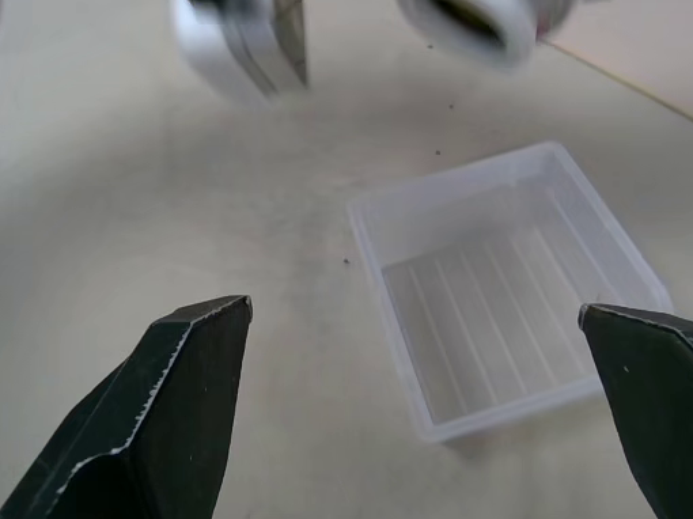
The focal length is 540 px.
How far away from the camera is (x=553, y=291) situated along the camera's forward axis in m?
0.250

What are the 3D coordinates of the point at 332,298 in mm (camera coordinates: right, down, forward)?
(-7, 19, 269)

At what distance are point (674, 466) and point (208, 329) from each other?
7.0 centimetres

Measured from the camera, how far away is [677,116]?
11.94 inches

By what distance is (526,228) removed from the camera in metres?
0.270

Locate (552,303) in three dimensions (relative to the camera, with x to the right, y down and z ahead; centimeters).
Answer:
(9.6, 2.1, 24.7)

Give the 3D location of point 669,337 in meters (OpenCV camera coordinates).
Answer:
(0.046, 0.011, 0.074)

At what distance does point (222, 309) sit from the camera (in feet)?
0.299

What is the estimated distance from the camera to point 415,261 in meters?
0.274

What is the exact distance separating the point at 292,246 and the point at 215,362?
0.688 ft

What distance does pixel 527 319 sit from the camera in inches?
9.59

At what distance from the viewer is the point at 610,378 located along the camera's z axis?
0.297ft

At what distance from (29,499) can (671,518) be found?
83 mm

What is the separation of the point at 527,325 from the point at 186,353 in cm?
20.0

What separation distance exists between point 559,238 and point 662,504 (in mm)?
203

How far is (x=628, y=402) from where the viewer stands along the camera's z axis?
8.5cm

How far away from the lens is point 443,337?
24.8 centimetres
